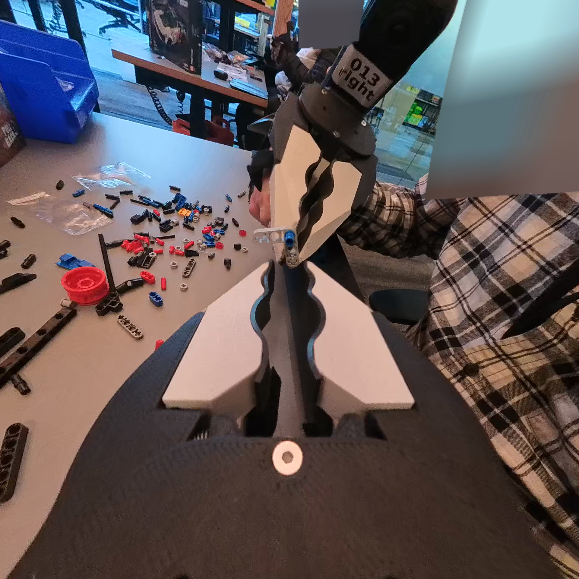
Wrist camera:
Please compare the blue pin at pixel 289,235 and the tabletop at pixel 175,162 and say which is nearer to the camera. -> blue pin
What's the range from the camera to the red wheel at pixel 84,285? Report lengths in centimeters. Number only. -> 21.8
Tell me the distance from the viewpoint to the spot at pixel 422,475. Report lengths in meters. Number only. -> 0.047
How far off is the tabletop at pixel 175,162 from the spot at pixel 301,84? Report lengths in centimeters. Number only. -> 143.8
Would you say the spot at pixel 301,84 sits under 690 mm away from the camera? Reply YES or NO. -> NO
